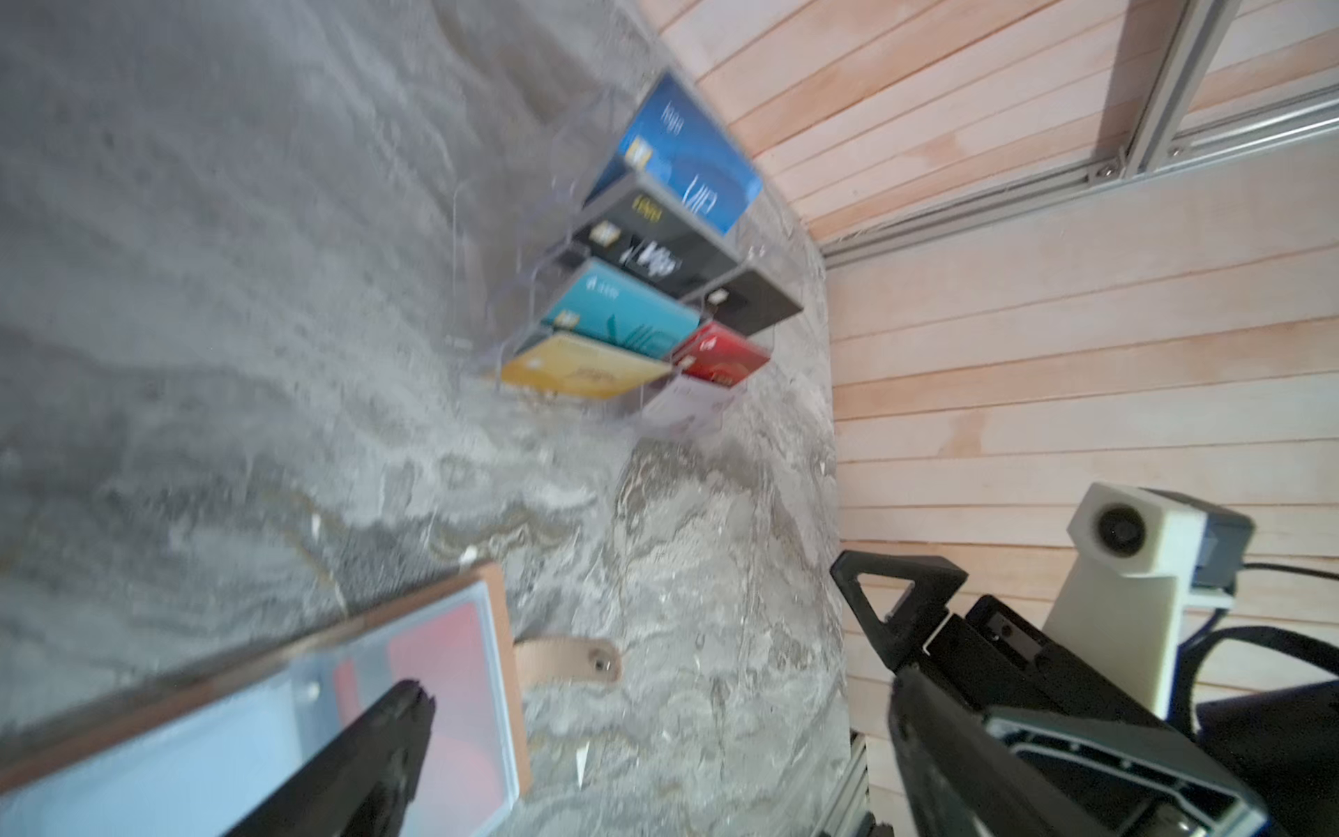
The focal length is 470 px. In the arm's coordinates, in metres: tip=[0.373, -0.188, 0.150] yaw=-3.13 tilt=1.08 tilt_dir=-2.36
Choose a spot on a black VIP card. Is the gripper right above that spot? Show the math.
Black VIP card: pixel (639, 231)
Where the gripper would land: (360, 630)
Gap right in the image ≈ 0.058 m
Gap up in the image ≈ 0.146 m
Image right, in the arm's axes = (cos(yaw), sin(yaw)) = (cos(-3.13), sin(-3.13)) = (-1.000, -0.012)
Image up, in the arm's axes = (-sin(yaw), cos(yaw)) = (0.012, -1.000)
Move = gap right × image right + gap up × image up = 0.058 × (-1.000, -0.012) + 0.146 × (0.012, -1.000) = (-0.056, -0.147) m
New position = tip + move = (0.373, -0.188) + (-0.056, -0.147) = (0.317, -0.335) m
Length of the move = √((-0.056)² + (-0.147)²) = 0.157 m
Lined up (within 0.02 m)? 0.157 ≥ 0.02, so no
